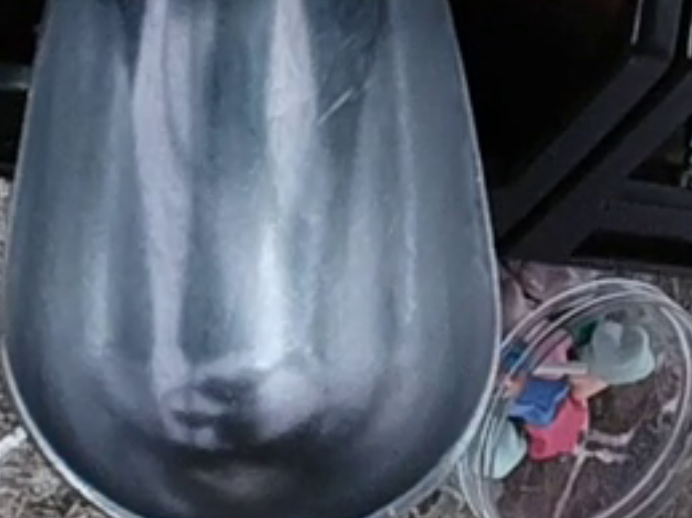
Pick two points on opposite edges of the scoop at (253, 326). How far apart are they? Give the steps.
Real size ≈ 5.6 cm
Edge pixels: (3, 303), (493, 349)
Size in the image = √((493 − 3)² + (349 − 303)²) = 492 px
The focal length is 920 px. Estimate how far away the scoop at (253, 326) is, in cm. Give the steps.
Depth = focal length × real size ÷ size in the image = 920 × 5.6 ÷ 492 = 10.5 cm
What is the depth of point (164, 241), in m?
0.106
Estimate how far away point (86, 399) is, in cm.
9.6
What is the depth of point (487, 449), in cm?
27.5
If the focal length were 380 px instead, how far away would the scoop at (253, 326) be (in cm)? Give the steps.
Depth = focal length × real size ÷ size in the image = 380 × 5.6 ÷ 492 = 4.3 cm
